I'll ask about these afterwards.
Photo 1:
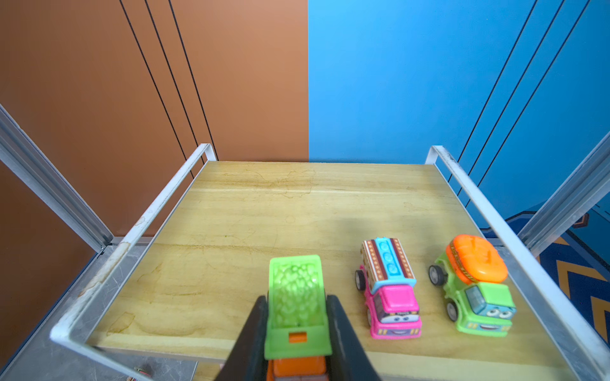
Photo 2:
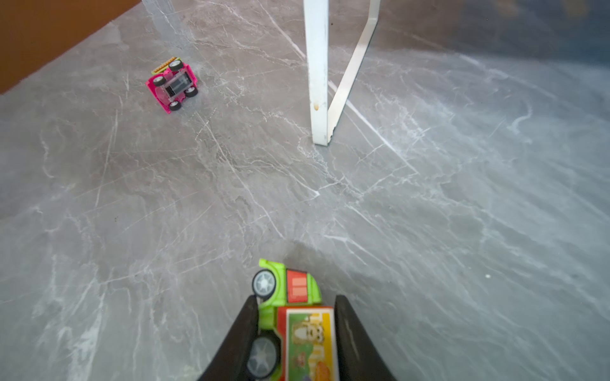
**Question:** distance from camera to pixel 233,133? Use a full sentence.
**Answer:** Pixel 233,133 sits 18.9 cm from the camera.

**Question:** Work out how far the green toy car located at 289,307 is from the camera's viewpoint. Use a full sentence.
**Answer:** Looking through the camera, the green toy car located at 289,307 is about 8.5 cm away.

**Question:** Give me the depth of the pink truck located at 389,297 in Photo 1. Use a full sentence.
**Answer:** From the look of it, the pink truck located at 389,297 in Photo 1 is 12.2 cm from the camera.

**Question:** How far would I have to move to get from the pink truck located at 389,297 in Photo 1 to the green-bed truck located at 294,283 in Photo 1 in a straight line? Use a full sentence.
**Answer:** In the real scene, the pink truck located at 389,297 in Photo 1 and the green-bed truck located at 294,283 in Photo 1 are separated by 6.8 cm, point to point.

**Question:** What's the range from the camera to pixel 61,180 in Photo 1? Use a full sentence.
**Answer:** Relative to the camera, pixel 61,180 in Photo 1 sits at a depth of 51.8 cm.

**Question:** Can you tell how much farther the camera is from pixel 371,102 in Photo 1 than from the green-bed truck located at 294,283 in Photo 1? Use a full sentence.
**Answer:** Measured from the camera, pixel 371,102 in Photo 1 sits behind the green-bed truck located at 294,283 in Photo 1 by 30.4 cm.

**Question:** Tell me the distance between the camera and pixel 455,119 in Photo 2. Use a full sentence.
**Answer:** From the lens, pixel 455,119 in Photo 2 is about 16.8 cm away.

